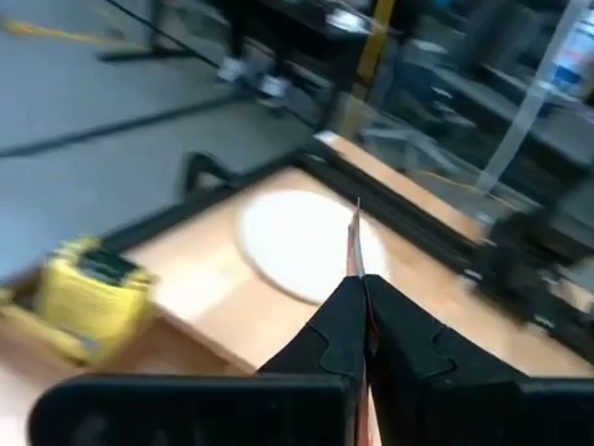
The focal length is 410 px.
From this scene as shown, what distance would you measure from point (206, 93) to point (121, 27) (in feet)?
2.84

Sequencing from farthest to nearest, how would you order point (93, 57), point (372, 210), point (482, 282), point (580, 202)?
point (93, 57)
point (372, 210)
point (482, 282)
point (580, 202)

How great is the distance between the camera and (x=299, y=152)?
0.64 meters

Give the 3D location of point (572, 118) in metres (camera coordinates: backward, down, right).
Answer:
(-0.831, -0.223, 0.589)

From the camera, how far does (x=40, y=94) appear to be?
6.500 ft

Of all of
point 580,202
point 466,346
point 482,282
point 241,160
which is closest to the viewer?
point 466,346

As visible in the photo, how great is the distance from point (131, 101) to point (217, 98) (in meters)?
0.53

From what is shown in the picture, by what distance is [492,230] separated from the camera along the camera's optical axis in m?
0.62

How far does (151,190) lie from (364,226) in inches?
53.36

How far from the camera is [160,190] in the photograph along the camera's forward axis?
5.697 ft

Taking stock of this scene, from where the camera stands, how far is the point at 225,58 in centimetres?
287.9

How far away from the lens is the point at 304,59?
2738 millimetres

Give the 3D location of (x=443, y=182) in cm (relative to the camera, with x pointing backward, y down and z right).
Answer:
(-249.5, -25.1, 92.1)

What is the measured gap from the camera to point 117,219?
1548 millimetres

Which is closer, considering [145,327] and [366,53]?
[145,327]

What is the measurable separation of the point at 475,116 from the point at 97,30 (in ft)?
8.63

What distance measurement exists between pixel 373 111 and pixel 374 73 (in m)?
0.42

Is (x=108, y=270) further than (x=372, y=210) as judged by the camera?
No

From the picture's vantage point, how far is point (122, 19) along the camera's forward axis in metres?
2.91

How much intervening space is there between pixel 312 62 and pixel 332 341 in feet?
9.59

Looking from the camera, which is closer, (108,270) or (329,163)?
(108,270)

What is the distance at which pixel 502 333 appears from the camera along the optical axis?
495 millimetres

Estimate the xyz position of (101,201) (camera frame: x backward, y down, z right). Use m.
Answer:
(-1.589, -0.081, -0.742)
